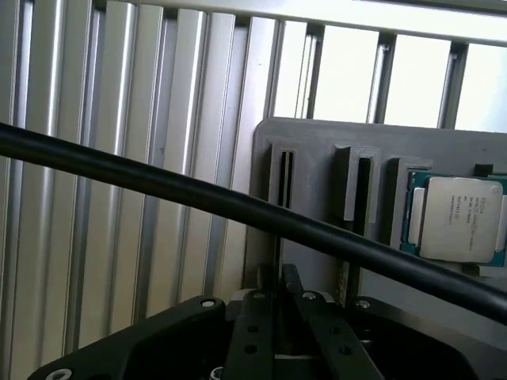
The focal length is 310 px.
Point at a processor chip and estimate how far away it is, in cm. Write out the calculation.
Position in the image: (462, 206)
Edges: (456, 262), (466, 178)
Span in pixels = √((466 − 456)² + (262 − 178)²) = 85 px
True span ≈ 4.2 cm
Depth = focal length × true span ÷ span in pixels = 310 × 4.2 ÷ 85 = 15.3 cm
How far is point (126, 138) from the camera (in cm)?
17.8
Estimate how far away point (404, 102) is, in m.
0.171
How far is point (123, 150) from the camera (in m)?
0.180
